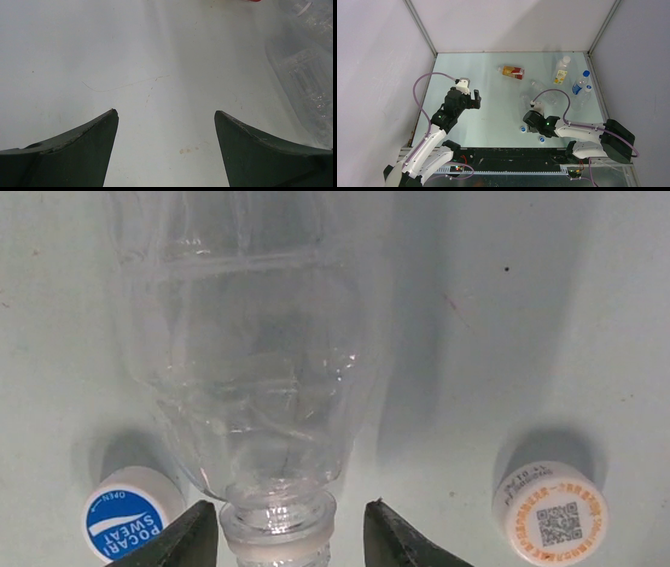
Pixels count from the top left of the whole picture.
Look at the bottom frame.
The white cap at column 555, row 521 to the blue cap at column 126, row 521, how far? Round it.
Answer: Around 0.13 m
What would you say the width of the white cap at column 555, row 521 is? Round it.
Answer: Around 0.03 m
What's the z-distance of the white cap at column 555, row 521 from the camera? Round it.
Answer: Around 0.15 m
